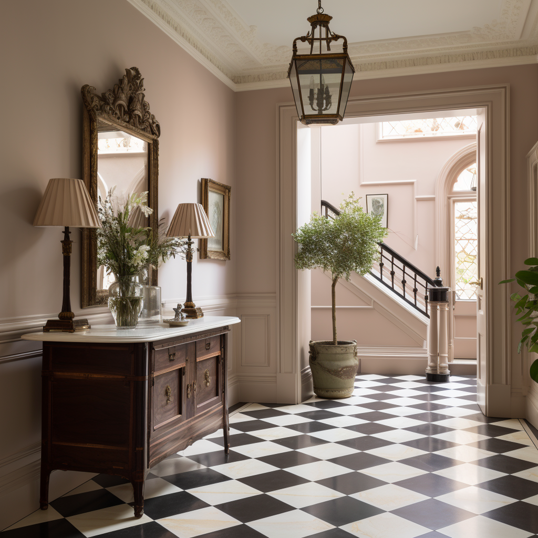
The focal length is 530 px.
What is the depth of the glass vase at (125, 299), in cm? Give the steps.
Endpoints: (125, 276), (125, 329)
True span ≈ 31.2 cm
Span in pixels = 329 − 276 = 53 px
Distance = focal length × true span ÷ span in pixels = 530 × 31.2 ÷ 53 = 312.0 cm
